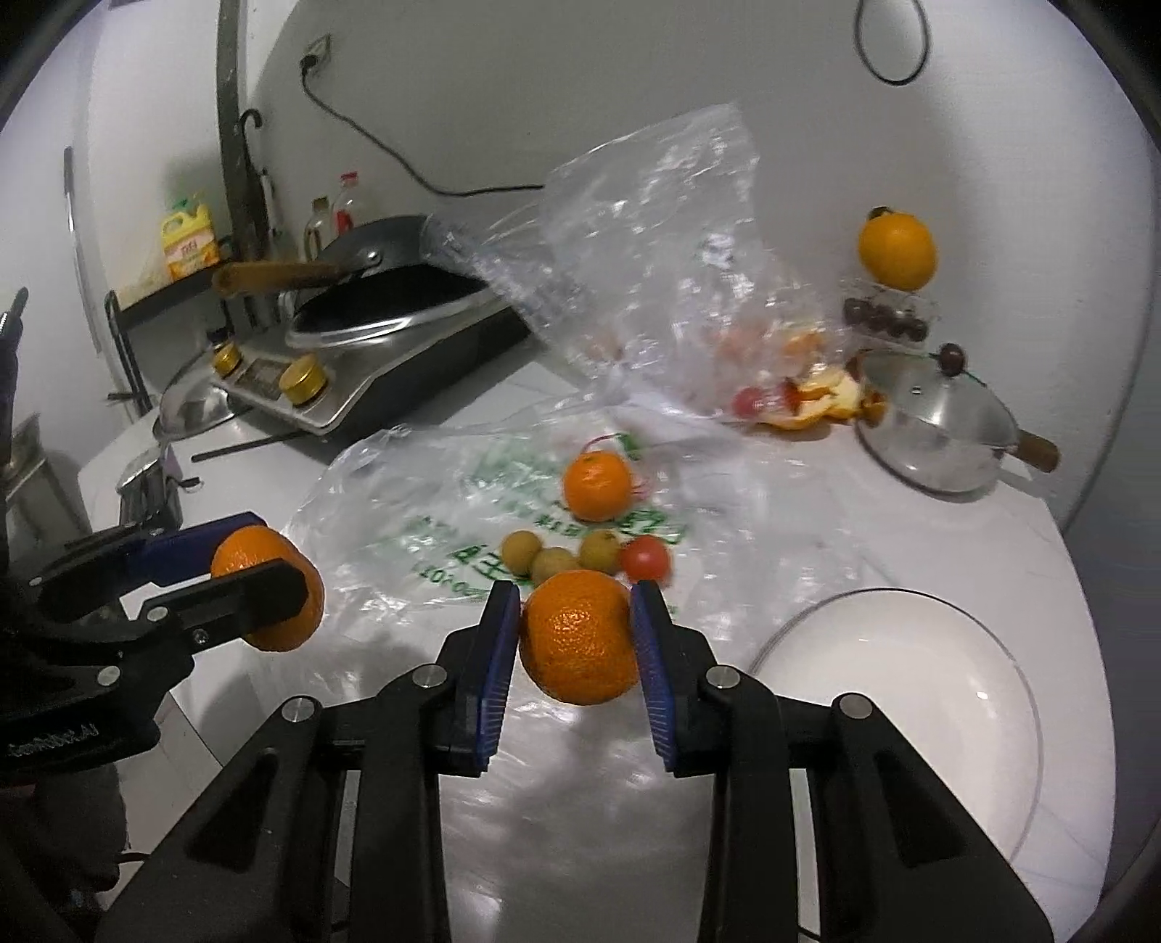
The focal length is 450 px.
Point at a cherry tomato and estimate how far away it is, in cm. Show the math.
Pixel: (646, 555)
Opposite edges: (619, 558), (670, 558)
Size in the image = 670 - 619 = 51 px
Real size ~ 2.8 cm
Depth = focal length * real size / size in the image = 450 * 2.8 / 51 = 24.7 cm
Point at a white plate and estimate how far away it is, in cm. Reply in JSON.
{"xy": [933, 669], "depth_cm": 16.2}
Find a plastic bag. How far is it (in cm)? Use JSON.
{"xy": [638, 263], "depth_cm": 32.4}
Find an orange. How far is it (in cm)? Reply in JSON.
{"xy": [574, 629], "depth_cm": 11.1}
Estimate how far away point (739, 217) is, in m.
0.309
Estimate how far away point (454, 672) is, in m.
0.081
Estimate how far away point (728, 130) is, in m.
0.270
